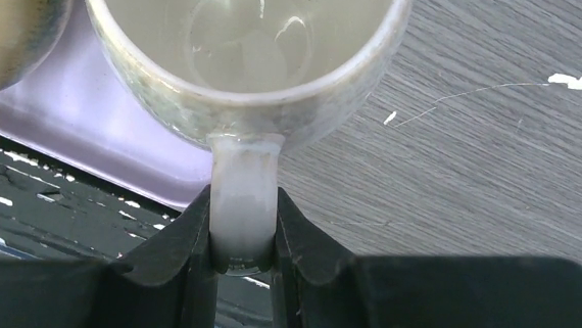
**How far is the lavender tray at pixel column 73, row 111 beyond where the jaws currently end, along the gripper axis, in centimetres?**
6.0 cm.

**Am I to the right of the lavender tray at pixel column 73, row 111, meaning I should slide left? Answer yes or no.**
Yes.

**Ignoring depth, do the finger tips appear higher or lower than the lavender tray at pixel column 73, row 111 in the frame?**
Lower.

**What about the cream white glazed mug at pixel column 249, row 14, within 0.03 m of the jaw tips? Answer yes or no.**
No.

